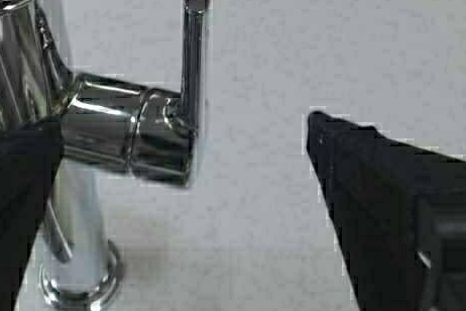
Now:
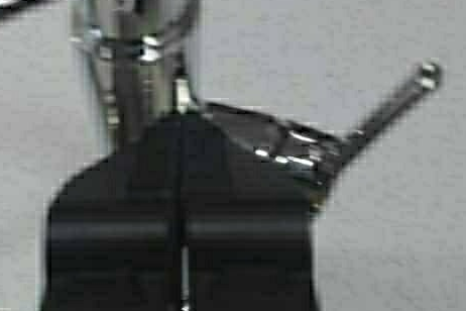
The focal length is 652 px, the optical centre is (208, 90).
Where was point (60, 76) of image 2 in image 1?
hidden
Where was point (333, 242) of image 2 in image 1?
[273, 237]
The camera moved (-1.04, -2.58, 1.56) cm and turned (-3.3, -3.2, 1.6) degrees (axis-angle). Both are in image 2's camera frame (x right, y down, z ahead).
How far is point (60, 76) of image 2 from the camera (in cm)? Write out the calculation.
Match in image 1: hidden, so can't triangulate
Estimated depth: about 47.7 cm
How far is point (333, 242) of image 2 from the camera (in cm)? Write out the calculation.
Match in image 1: (273, 237)
Lens distortion: small
Corrected for the turn = (273, 237) rotated by (3.3, 3.2, -1.6) degrees = (313, 197)
Parallax in y = 197 - 242 = -45 px
Pixels from centre = 197 - 90 = 107 px
Depth = (focal length * move down - pixels from centre * move ahead) / parallax = (652 * (-2.58) - 107 * 1.56) / (-45) = (-1682.16 - 166.92) / (-45) = -1849.08 / (-45) = 41.1 cm
